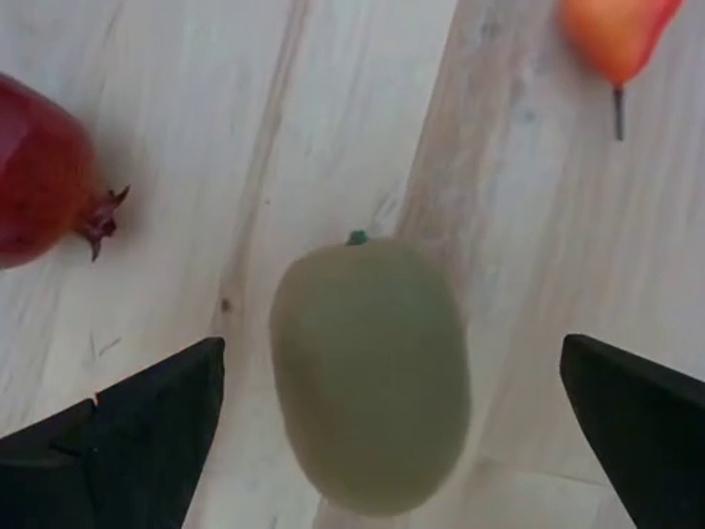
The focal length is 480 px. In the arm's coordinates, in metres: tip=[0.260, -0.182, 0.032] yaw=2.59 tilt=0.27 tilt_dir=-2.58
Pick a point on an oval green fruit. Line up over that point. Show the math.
Oval green fruit: at (372, 372)
Going straight down, the gripper lands at: (390, 352)
Gap right in the picture ≈ -0.004 m
Gap up in the picture ≈ -0.003 m
Picture right, in the arm's axes = (cos(yaw), sin(yaw)) = (cos(2.59), sin(2.59)) = (-0.852, 0.524)
Picture up, in the arm's axes = (-sin(yaw), cos(yaw)) = (-0.524, -0.852)
Move = gap right * picture right + gap up * picture up = -0.004 * (-0.852, 0.524) + (-0.003) * (-0.524, -0.852) = (0.005, 0.000) m
Goal = tip + move = (0.260, -0.182) + (0.005, 0.000) = (0.265, -0.182) m
Distance to move = sqrt(0.005^2 + 0.000^2) = 0.005 m
Already lined up (within 0.02 m)? 0.005 < 0.02, so yes
